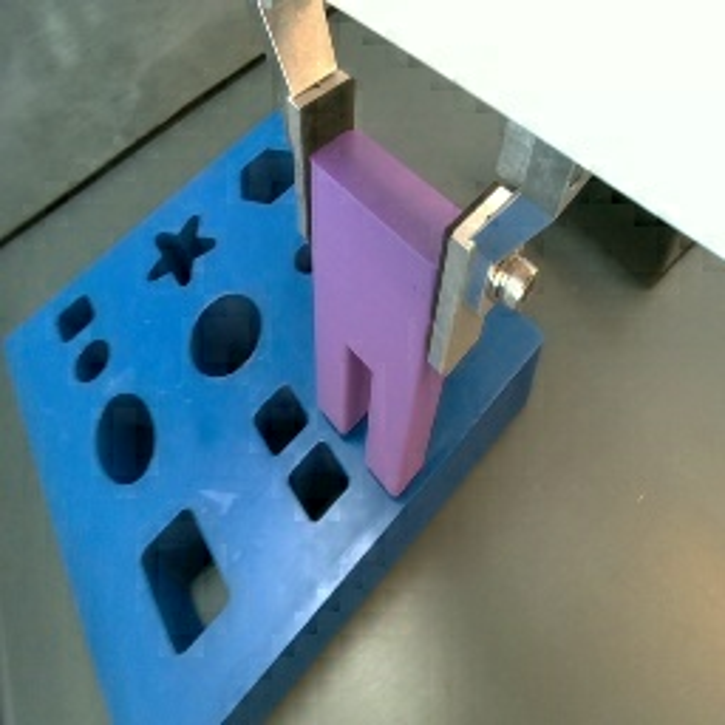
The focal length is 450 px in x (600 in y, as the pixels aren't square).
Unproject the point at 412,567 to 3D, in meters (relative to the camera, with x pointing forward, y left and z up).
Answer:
(0.231, -0.030, -0.079)

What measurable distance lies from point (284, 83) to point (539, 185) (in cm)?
7.8

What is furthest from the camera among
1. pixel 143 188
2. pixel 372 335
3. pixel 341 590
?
pixel 143 188

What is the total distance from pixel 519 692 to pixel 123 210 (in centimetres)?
39.8

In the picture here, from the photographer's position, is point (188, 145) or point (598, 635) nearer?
point (598, 635)

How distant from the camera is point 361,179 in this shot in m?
0.14

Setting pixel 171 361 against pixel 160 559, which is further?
pixel 171 361

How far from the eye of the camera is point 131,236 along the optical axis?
29.5 centimetres

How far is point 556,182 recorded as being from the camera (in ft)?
0.30

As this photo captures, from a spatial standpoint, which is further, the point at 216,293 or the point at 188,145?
the point at 188,145

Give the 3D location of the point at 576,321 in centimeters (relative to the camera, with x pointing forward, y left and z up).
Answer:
(27.3, -13.8, 2.1)

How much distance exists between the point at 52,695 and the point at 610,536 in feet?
0.98

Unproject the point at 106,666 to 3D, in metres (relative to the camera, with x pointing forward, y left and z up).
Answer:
(0.188, 0.106, -0.097)

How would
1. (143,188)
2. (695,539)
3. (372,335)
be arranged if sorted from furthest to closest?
(143,188), (695,539), (372,335)

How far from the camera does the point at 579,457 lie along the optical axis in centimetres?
24.0

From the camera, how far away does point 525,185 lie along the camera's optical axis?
0.10 meters

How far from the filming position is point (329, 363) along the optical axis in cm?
19.1

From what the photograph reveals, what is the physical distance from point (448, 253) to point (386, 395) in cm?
6.3

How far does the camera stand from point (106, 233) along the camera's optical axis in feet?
1.24

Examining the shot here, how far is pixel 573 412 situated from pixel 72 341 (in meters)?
0.30

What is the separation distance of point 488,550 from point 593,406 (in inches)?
3.48

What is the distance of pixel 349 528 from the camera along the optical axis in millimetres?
195

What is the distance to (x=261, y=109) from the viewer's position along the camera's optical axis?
41.4cm
